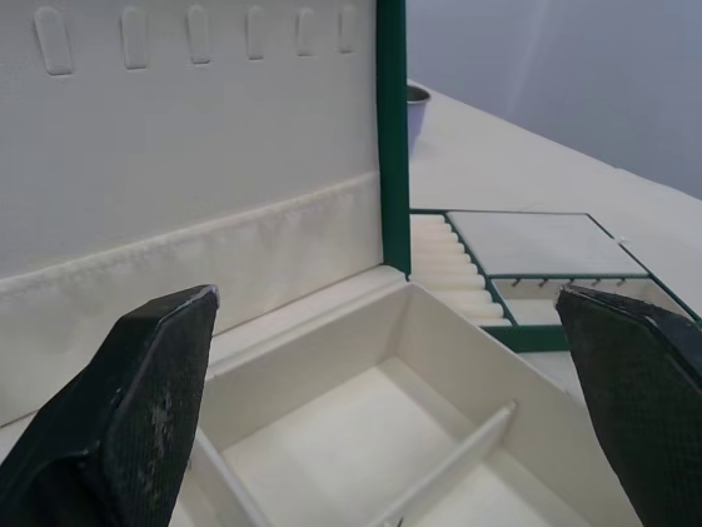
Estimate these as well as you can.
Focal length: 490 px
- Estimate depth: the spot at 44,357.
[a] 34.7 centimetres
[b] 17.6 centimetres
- [b] 17.6 centimetres
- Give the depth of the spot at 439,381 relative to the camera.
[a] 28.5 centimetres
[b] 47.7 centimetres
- [a] 28.5 centimetres
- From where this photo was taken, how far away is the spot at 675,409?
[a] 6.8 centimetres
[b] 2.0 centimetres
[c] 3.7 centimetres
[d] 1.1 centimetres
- [a] 6.8 centimetres
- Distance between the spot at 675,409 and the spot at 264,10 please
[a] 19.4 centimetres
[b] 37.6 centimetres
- [a] 19.4 centimetres
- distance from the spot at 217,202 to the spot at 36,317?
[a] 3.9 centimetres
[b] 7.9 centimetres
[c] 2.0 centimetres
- [b] 7.9 centimetres
